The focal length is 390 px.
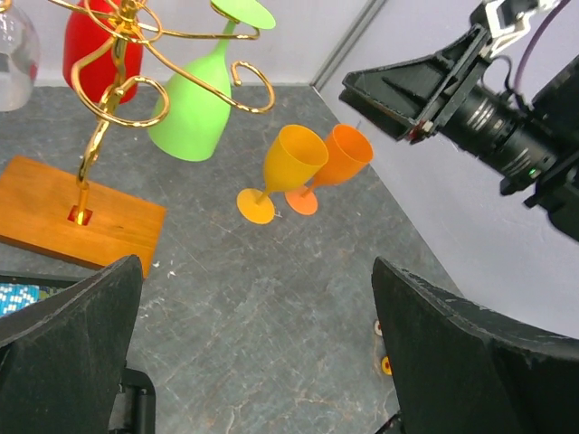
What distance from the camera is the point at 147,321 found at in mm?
490

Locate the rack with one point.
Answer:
(99, 126)

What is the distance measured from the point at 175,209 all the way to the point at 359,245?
0.371m

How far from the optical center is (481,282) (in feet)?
2.881

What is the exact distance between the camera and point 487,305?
879 millimetres

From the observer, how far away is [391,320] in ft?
0.427

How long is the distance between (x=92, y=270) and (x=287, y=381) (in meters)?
0.303

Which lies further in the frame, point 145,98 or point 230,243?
point 145,98

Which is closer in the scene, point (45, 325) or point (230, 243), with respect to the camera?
point (45, 325)

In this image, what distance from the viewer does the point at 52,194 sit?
492mm

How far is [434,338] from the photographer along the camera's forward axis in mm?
98

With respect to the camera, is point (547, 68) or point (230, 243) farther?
point (547, 68)

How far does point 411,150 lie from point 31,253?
0.790 metres

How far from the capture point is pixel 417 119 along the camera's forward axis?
35.5cm

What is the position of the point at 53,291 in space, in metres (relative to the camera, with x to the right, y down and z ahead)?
(-0.247, 0.078, 0.391)

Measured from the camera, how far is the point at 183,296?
53.4cm

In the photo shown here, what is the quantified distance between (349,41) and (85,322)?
100.3cm

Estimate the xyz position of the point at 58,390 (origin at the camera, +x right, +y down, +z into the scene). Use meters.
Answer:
(-0.051, 0.038, 0.083)
